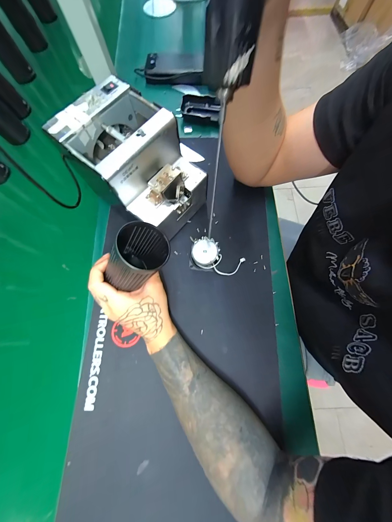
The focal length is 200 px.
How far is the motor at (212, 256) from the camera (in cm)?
33.1
